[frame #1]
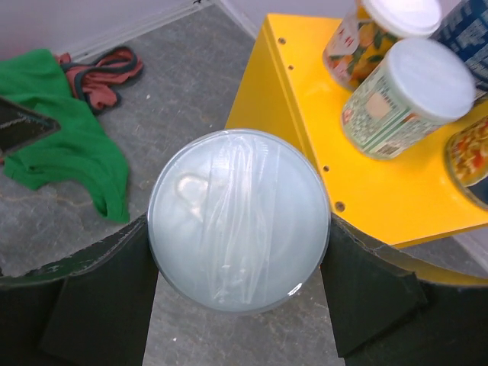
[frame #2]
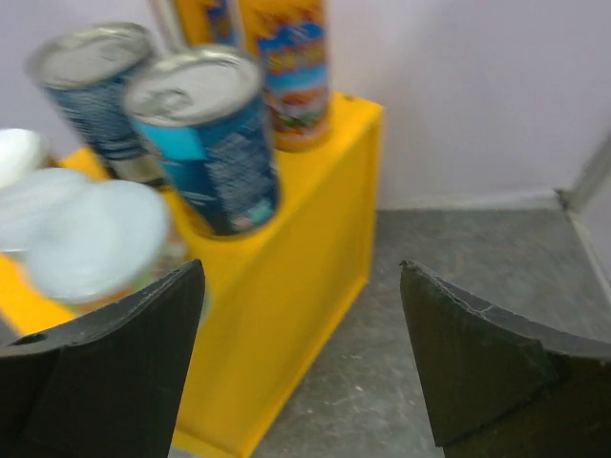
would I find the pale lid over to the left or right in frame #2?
left
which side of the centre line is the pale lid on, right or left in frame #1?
right
